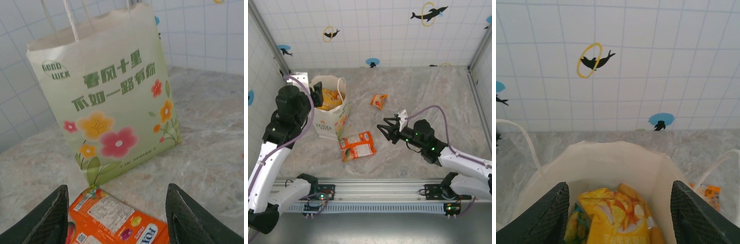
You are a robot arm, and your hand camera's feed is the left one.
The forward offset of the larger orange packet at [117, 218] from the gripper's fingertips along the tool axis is 0.129 meters.
